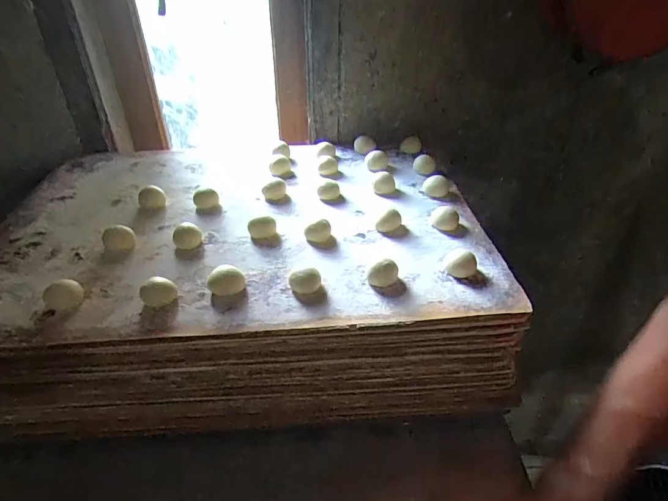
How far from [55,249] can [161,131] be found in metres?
0.429

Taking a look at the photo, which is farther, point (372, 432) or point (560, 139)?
point (560, 139)

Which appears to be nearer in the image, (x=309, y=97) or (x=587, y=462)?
(x=587, y=462)

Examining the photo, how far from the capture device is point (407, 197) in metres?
0.604

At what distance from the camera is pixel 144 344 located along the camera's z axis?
15.87 inches

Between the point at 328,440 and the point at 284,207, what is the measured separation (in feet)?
0.985

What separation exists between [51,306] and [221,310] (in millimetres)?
170

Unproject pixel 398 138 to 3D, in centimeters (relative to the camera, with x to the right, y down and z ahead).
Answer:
(13.2, -22.8, 87.5)

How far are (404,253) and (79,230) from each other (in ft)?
1.358

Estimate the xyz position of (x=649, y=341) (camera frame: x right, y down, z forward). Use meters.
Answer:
(0.281, 0.082, 0.382)

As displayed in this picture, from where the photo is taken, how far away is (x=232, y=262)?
491 millimetres

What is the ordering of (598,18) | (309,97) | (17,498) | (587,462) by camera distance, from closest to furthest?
(587,462) < (17,498) < (598,18) < (309,97)

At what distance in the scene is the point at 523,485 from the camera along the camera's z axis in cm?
41.8

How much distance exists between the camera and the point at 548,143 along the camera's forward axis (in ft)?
2.573

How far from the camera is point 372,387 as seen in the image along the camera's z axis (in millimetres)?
461

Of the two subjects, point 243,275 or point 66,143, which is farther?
point 66,143

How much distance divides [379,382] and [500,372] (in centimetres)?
13.0

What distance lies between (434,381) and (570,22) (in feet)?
1.723

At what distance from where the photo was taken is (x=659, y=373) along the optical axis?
14.60 inches

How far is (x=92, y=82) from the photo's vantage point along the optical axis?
726 millimetres

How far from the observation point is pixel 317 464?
457mm

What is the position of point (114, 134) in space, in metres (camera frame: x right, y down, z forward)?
(-0.402, -0.212, 0.786)

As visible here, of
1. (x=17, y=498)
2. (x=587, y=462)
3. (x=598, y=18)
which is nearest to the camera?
(x=587, y=462)
